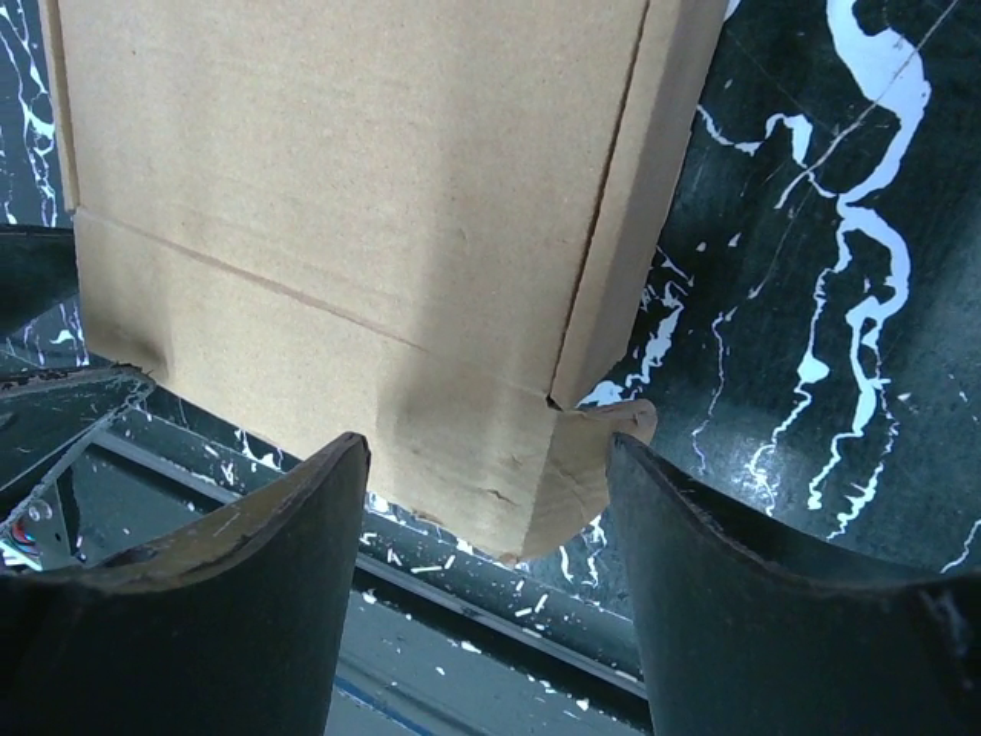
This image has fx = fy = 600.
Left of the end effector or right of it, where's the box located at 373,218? Left
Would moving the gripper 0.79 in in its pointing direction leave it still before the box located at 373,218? Yes
